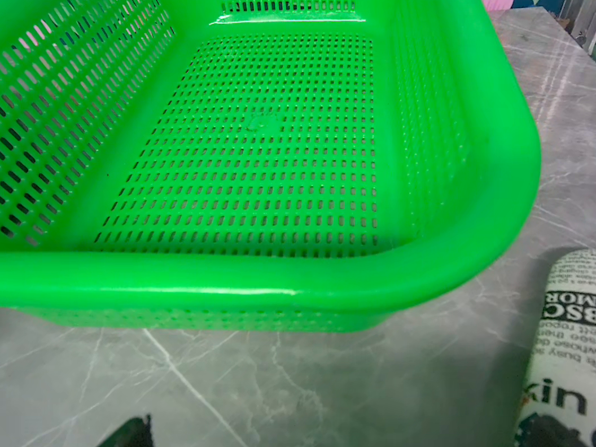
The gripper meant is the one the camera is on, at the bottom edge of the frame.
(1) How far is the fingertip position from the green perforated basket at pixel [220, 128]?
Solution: My estimate: 24.3 cm.
